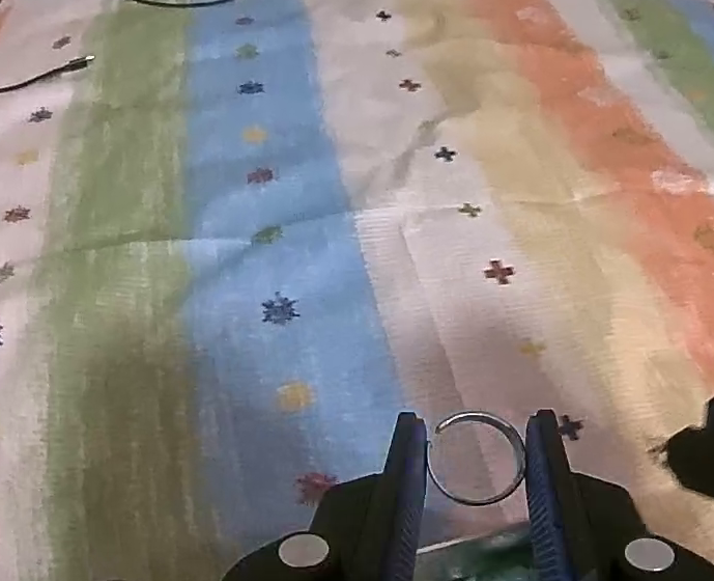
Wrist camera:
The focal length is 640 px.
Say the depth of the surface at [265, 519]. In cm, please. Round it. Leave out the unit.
30
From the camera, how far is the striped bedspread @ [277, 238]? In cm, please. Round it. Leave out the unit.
42
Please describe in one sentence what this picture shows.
A gripper holds a thin metal ring between its two jaws above a multicoloured striped fabric decorated with small motifs, with parts of dark cables visible near the upper left.
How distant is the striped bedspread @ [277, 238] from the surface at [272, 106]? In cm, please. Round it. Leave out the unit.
15
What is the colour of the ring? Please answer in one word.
Silver
